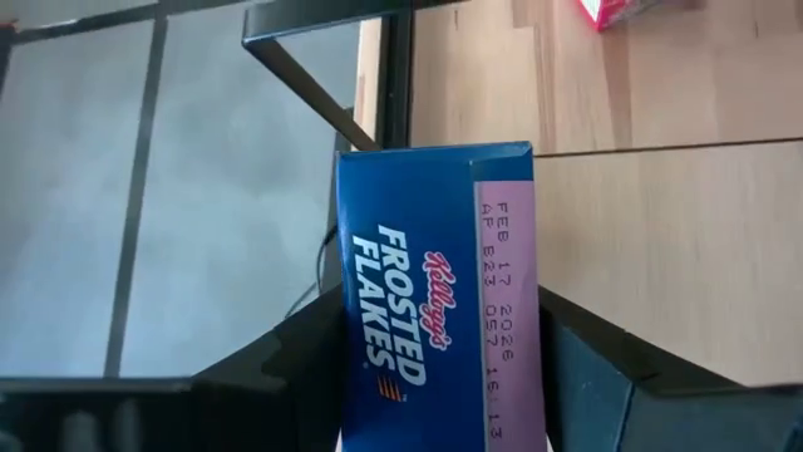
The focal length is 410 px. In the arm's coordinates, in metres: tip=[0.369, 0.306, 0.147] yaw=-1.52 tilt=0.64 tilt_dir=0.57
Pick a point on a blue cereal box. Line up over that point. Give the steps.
Blue cereal box: at (432, 295)
Where the gripper would land: (442, 301)
Offset right in the image ≈ 0.007 m, after correcting for the viewing angle (in raw pixels, the point is left of the landing spot)
Offset up in the image ≈ 0.001 m
Image right, in the arm's axes = (cos(yaw), sin(yaw)) = (cos(-1.52), sin(-1.52)) = (0.051, -0.999)
Image up, in the arm's axes = (-sin(yaw), cos(yaw)) = (0.999, 0.051)
Move = offset right × image right + offset up × image up = 0.007 × (0.051, -0.999) + 0.001 × (0.999, 0.051) = (0.001, -0.007) m
Goal = tip + move = (0.369, 0.306) + (0.001, -0.007) = (0.370, 0.299) m
Distance to move = √(0.001² + (-0.007)²) = 0.007 m
Lined up to begin with (within 0.02 m)? 0.007 < 0.02, so yes
